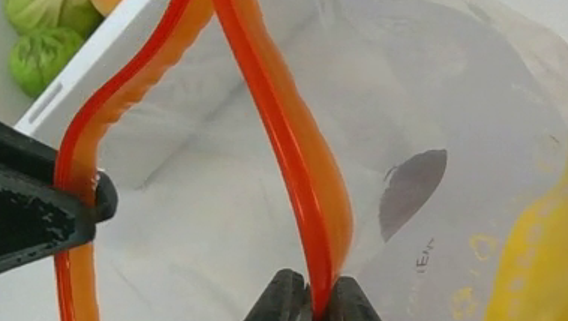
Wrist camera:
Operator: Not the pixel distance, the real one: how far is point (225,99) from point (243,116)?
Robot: 0.021 m
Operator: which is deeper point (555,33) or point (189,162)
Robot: point (189,162)
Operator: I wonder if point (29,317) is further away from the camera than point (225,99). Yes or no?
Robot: yes
